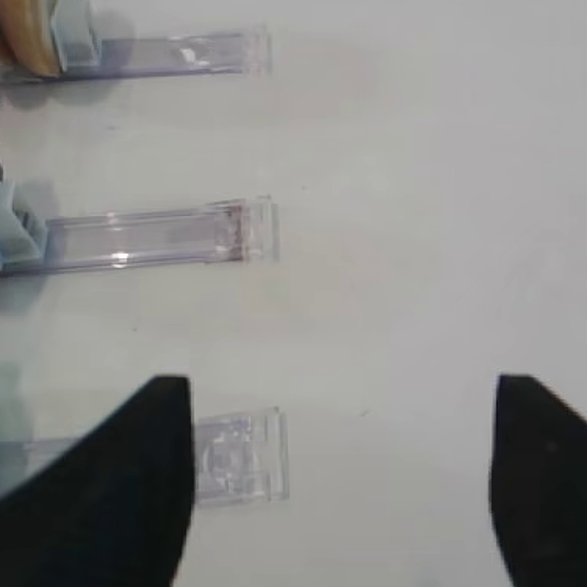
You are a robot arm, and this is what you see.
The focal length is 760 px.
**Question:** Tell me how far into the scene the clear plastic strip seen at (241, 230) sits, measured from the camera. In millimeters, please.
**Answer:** approximately 401 millimeters

